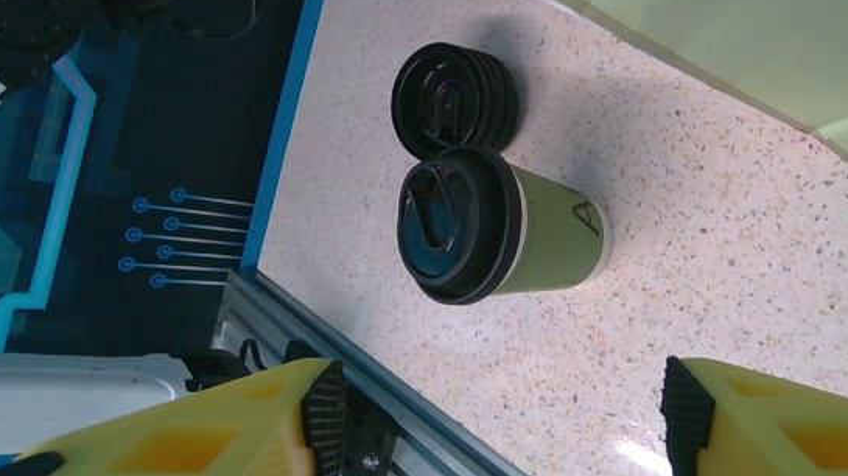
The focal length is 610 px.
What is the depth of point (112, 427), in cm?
6.9
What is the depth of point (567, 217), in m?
0.351
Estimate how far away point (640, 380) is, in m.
0.360
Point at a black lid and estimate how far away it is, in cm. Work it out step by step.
Location: (458, 201)
Opposite edges: (459, 147), (459, 304)
Size in pixels = 304 - 147 = 157 px
Actual size: about 8.5 cm
Distance = focal length * actual size / size in pixels = 610 * 8.5 / 157 = 33.0 cm
